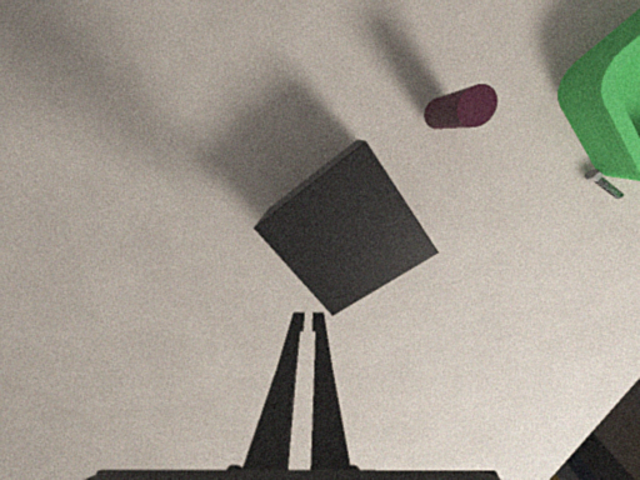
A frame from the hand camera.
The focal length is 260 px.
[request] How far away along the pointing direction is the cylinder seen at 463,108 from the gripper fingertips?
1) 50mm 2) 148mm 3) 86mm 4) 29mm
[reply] 4
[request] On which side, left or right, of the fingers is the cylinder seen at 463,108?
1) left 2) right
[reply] 2
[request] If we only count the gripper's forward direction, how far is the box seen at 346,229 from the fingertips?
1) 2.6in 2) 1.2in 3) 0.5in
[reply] 2
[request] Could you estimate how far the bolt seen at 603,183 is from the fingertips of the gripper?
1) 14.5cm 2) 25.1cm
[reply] 2
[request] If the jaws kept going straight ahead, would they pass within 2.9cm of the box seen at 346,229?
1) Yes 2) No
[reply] 2
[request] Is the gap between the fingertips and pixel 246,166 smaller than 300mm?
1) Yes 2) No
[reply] 1
